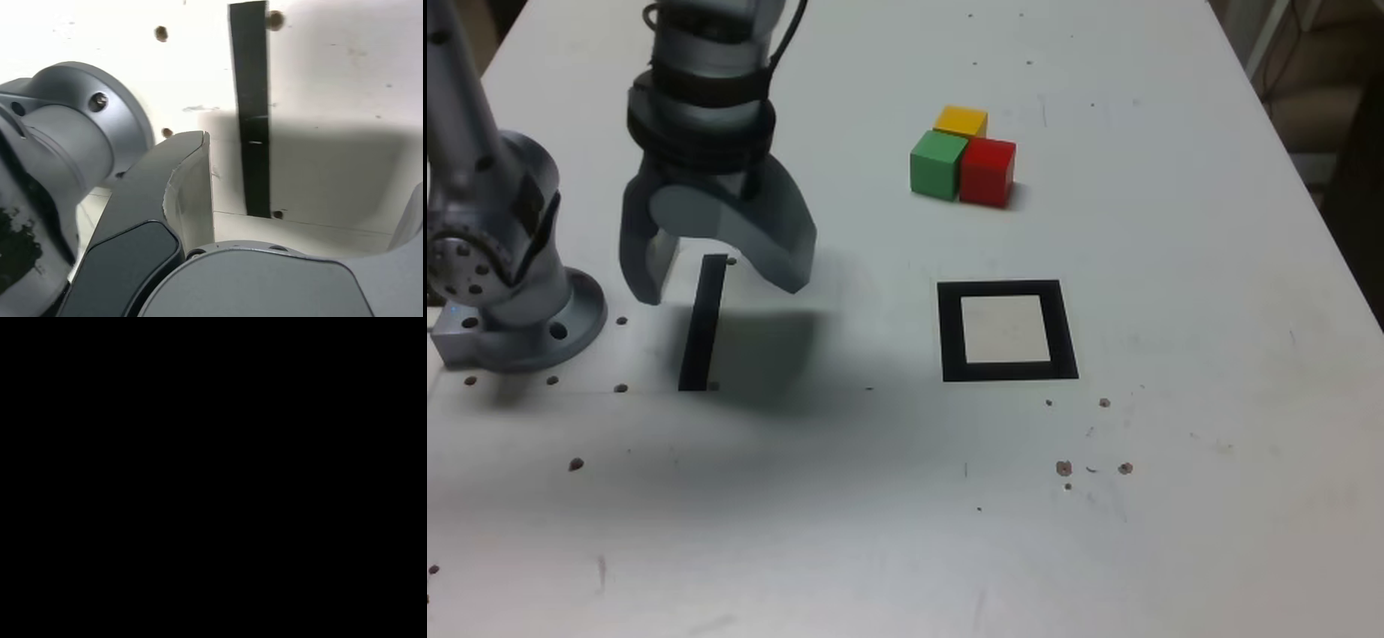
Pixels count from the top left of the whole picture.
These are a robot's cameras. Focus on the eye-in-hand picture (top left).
The thin black strip @ (253, 110) to the spot at pixel (150, 45), how far?
[1] 74 mm
[2] 40 mm
=> 1
The spot at pixel (298, 158) to the spot at pixel (59, 289), how far?
[1] 40 mm
[2] 81 mm
[3] 337 mm
[4] 165 mm
=> 4
The spot at pixel (34, 159) to the spot at pixel (82, 126), how far?
[1] 10 mm
[2] 21 mm
[3] 85 mm
[4] 42 mm
=> 4
The spot at pixel (251, 68) to the spot at pixel (116, 70), how far?
[1] 57 mm
[2] 37 mm
[3] 89 mm
[4] 138 mm
=> 3
Please tell me whether the spot at pixel (116, 70) or the spot at pixel (251, 68) is farther from the camera.
[1] the spot at pixel (116, 70)
[2] the spot at pixel (251, 68)
=> 1
Which has the lower depth value, the thin black strip @ (253, 110) or the spot at pixel (34, 159)?
[1] the spot at pixel (34, 159)
[2] the thin black strip @ (253, 110)
=> 1
How far is the spot at pixel (150, 45) from me, looking through this camera?
[1] 95 mm
[2] 161 mm
=> 2
